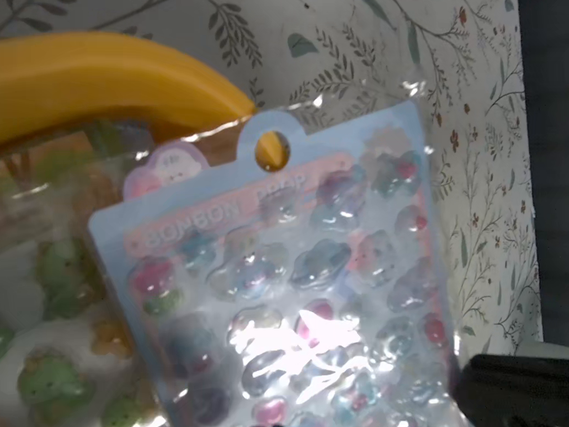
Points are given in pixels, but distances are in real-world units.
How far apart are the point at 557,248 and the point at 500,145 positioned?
0.208 metres

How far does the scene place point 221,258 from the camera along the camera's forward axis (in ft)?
0.295

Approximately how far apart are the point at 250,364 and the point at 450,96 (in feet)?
0.994

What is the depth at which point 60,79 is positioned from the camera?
6.7 cm

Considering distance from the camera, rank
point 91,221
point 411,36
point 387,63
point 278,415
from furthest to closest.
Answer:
point 411,36 → point 387,63 → point 278,415 → point 91,221

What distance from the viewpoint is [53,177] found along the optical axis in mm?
80

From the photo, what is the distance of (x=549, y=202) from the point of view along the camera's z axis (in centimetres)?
51.0

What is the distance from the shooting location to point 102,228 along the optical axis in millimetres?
79

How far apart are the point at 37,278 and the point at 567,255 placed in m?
0.608

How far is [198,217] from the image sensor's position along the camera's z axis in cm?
8.7

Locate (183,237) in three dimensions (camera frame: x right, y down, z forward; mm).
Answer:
(-24, 6, 86)

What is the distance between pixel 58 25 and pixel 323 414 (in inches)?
5.56

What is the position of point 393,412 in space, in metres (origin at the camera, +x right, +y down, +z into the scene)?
(0.033, 0.057, 0.112)

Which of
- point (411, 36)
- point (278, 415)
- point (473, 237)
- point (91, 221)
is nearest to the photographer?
point (91, 221)

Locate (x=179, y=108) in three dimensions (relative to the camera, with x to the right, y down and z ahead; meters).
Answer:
(-0.025, -0.023, 0.086)

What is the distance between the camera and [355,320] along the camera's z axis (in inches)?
4.15

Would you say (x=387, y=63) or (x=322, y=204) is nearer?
(x=322, y=204)

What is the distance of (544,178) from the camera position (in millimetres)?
507

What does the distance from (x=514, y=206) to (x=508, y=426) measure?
1.254 feet

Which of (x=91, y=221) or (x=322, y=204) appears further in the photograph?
(x=322, y=204)

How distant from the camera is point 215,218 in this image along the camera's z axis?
3.49 inches

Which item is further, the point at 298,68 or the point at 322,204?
the point at 298,68

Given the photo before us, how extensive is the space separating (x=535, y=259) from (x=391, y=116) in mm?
494
